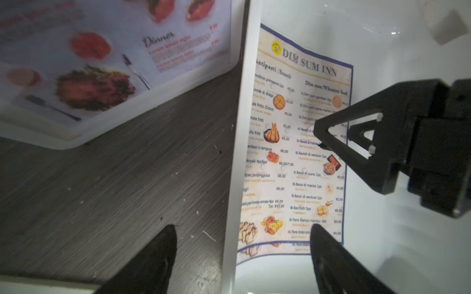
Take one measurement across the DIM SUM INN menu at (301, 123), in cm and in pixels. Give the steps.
Actual size ≈ 21.1 cm
Endpoints: (289, 254), (308, 51)
Size in pixels = √((308 - 289)² + (254 - 51)²) = 204 px
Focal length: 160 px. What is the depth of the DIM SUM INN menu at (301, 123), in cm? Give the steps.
Distance = focal length · actual size / size in pixels = 160 · 21.1 / 204 = 16.5 cm
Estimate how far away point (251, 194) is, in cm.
16.7
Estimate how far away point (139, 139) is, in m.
0.15
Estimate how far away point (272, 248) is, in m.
0.17
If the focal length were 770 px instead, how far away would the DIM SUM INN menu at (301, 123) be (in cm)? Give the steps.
Distance = focal length · actual size / size in pixels = 770 · 21.1 / 204 = 79.6 cm
